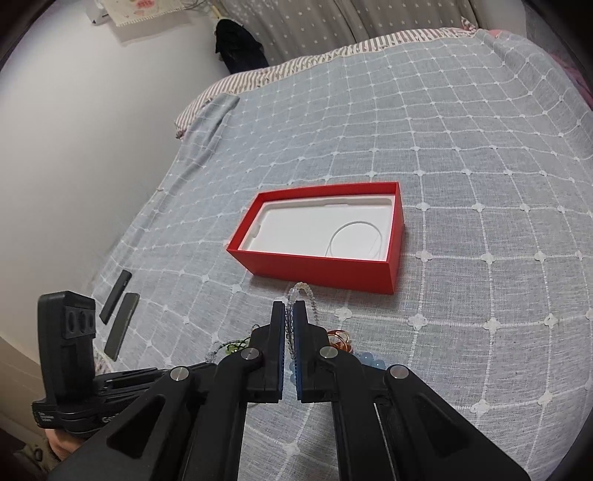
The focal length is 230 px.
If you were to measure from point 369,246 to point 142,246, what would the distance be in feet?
2.055

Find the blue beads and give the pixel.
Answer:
(367, 361)

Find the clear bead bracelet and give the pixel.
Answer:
(308, 292)

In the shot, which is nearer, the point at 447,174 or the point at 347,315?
the point at 347,315

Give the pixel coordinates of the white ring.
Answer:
(356, 241)

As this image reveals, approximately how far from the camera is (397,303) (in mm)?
194

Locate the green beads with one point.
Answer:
[234, 348]

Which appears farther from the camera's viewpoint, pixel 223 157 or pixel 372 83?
pixel 223 157

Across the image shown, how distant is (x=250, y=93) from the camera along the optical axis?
790 mm

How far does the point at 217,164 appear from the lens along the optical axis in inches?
25.91

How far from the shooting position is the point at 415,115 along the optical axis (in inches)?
14.96

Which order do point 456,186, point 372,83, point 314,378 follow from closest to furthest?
point 314,378 < point 456,186 < point 372,83

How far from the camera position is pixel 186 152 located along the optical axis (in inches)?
32.20

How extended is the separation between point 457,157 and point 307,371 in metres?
0.367

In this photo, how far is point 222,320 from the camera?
0.894 feet

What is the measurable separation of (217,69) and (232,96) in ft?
5.705

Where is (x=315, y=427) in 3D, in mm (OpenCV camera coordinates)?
(22, 154, 151)

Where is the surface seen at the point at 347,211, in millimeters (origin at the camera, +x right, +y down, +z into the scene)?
(61, -41, 235)

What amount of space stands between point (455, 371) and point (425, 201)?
20.0 centimetres

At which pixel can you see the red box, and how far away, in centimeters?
(315, 266), 21.2 centimeters

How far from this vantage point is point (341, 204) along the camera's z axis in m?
0.245

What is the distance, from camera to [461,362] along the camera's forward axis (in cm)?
13.1
